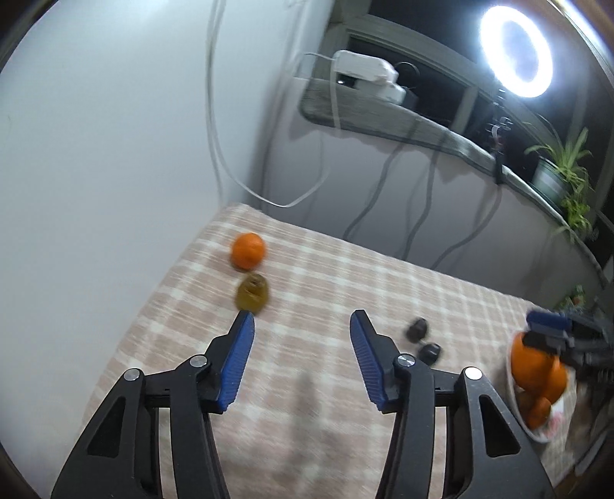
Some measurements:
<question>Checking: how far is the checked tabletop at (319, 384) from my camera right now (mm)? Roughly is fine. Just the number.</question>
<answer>169</answer>
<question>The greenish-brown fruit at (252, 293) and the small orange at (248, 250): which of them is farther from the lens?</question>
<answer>small orange</answer>
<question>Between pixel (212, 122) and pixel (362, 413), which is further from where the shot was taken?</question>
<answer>pixel (212, 122)</answer>
